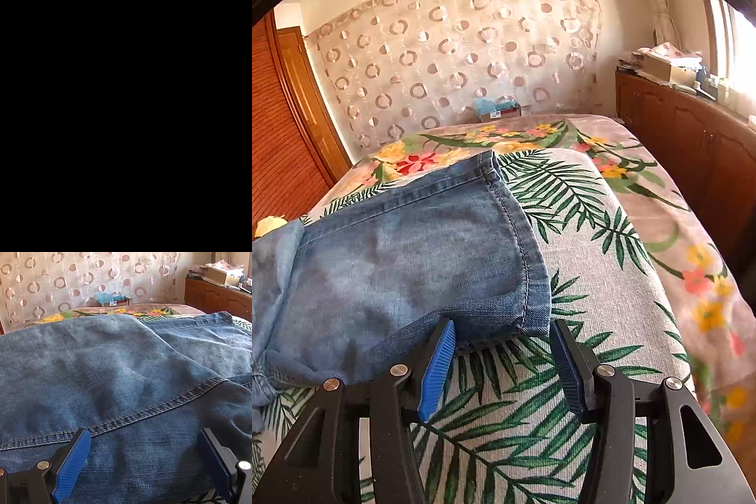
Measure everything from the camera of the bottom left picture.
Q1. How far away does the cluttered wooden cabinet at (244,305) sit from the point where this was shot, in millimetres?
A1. 1153 mm or so.

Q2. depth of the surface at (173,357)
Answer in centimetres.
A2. Depth: 18.7 cm.

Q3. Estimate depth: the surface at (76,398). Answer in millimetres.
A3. It's 146 mm away.

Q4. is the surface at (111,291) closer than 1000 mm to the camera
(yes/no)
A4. no

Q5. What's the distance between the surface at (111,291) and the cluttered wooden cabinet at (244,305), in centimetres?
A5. Close to 141.7 cm.

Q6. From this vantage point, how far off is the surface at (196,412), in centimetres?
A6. Its depth is about 12.4 cm.

